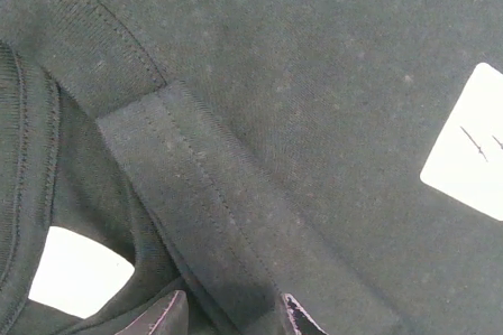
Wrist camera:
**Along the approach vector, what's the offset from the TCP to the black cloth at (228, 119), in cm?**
The remaining forward travel before the fingers are even with the black cloth at (228, 119) is 4.5 cm.

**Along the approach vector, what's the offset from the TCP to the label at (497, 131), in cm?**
The remaining forward travel before the fingers are even with the label at (497, 131) is 6.4 cm.

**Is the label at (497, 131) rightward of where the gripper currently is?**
Yes.

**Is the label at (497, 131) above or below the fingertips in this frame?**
In the frame, the label at (497, 131) is above the fingertips.

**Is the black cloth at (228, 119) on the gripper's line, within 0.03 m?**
No.

